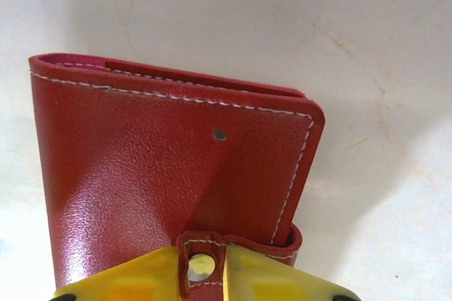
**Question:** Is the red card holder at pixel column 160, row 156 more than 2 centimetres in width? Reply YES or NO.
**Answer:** YES

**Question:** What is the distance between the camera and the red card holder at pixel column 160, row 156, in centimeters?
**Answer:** The range from the camera to the red card holder at pixel column 160, row 156 is 7.8 centimetres.

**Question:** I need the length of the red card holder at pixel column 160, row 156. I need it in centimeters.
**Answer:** In the real world, the longest dimension of the red card holder at pixel column 160, row 156 is about 7.4 centimetres.

